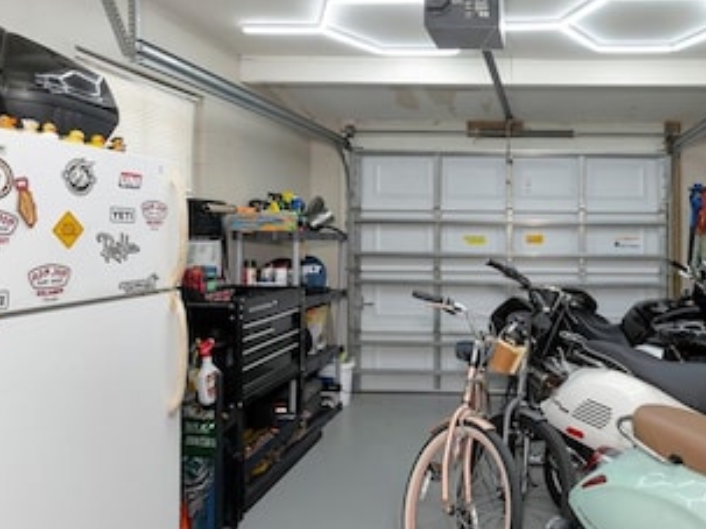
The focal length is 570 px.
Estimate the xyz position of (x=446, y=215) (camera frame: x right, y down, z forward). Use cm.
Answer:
(91, -47, 531)

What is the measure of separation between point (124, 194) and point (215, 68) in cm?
209

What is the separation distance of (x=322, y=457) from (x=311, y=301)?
1006mm

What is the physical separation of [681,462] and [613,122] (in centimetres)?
425

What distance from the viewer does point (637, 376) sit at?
91.9 inches

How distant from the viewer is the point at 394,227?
17.9 ft

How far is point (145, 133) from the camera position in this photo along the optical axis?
3.48m

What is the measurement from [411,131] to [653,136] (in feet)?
7.75

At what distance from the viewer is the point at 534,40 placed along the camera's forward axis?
11.1 feet

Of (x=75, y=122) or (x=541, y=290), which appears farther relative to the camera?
(x=541, y=290)

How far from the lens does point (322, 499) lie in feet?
11.1

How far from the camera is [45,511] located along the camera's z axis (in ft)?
6.66

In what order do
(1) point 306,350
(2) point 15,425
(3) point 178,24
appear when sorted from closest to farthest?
(2) point 15,425, (3) point 178,24, (1) point 306,350

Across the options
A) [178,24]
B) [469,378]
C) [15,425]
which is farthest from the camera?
[178,24]

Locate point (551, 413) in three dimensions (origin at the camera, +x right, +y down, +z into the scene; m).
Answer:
(0.89, 0.65, 2.51)

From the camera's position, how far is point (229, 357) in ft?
10.1

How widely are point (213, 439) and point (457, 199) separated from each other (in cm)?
310

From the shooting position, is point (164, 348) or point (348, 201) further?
point (348, 201)

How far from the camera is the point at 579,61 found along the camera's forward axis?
369 cm

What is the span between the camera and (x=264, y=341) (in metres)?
3.38

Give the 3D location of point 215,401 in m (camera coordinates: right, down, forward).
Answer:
(-0.56, 0.59, 2.98)

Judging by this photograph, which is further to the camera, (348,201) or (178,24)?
(348,201)

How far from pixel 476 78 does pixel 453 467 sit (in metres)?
2.63
